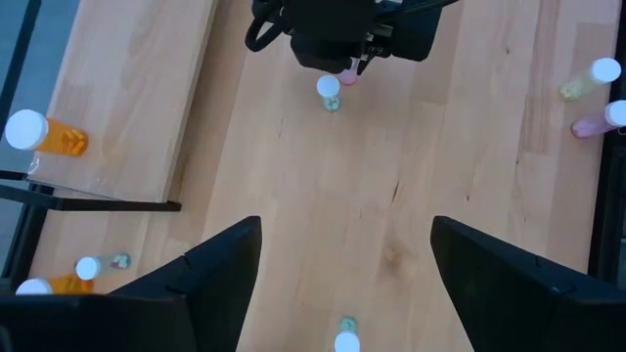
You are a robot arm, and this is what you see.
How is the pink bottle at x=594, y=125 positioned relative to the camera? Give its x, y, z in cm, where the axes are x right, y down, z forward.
[31.6, -6.2, 35.5]

